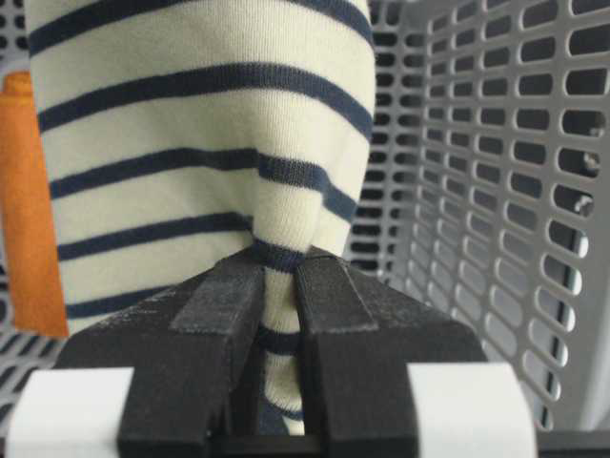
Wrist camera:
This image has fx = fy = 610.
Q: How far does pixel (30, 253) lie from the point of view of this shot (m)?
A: Close to 0.345 m.
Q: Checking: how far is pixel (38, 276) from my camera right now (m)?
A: Maybe 0.344 m.
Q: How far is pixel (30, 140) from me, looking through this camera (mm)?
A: Depth: 325 mm.
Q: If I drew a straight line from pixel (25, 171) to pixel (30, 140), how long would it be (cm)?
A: Around 1.8 cm, point to point.
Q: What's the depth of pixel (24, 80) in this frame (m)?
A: 0.325 m from the camera.
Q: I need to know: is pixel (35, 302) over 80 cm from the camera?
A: no
